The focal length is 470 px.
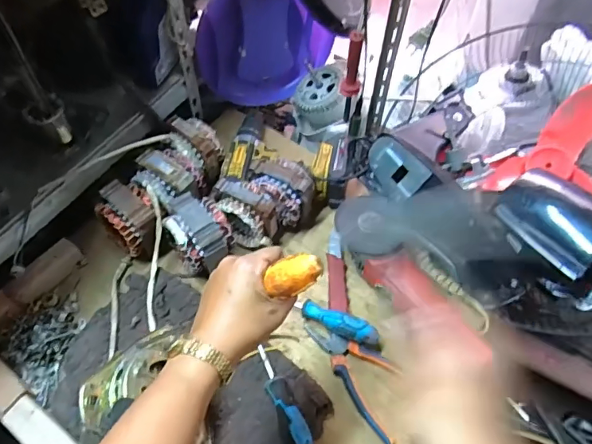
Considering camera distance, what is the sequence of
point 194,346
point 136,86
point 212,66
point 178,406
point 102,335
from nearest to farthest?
point 178,406, point 194,346, point 102,335, point 136,86, point 212,66

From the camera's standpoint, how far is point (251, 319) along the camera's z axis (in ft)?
1.300

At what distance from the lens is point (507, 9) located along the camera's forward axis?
1100 mm

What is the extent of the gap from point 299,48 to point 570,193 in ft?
1.802

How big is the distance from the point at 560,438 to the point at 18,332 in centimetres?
86.8

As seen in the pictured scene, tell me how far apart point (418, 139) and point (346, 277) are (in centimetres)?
26.6

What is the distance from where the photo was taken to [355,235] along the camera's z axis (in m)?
0.701

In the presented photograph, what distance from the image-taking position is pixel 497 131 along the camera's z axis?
2.732 ft

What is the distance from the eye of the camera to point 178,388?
0.343 m

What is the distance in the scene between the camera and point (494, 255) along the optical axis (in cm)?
66.0

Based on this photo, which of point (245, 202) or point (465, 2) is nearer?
point (245, 202)

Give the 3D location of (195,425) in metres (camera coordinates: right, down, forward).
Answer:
(-0.075, 0.149, 0.340)

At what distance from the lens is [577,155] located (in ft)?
2.426

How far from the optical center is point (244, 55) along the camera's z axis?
89.5cm

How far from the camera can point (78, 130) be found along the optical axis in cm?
76.1

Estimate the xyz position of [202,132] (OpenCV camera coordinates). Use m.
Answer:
(-0.158, -0.148, 0.778)

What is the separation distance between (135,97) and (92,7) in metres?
0.171

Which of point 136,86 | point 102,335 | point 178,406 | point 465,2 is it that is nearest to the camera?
point 178,406

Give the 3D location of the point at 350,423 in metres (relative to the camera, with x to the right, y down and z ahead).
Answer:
(0.068, 0.263, 0.625)

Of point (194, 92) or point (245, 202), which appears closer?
point (245, 202)

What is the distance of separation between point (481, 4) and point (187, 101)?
0.613 metres

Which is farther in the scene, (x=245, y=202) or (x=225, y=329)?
(x=245, y=202)

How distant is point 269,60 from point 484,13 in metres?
0.444
